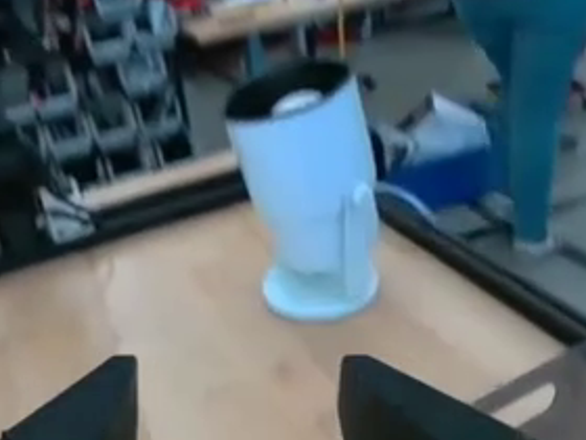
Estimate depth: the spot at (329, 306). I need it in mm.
Depth: 581 millimeters.
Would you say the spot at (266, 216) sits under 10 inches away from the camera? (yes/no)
no
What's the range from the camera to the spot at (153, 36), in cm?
It's 224 centimeters away.
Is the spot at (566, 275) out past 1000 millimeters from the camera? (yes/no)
yes
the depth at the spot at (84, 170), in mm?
Around 2326 millimeters.
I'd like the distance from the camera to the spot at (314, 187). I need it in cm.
Around 52 centimeters.
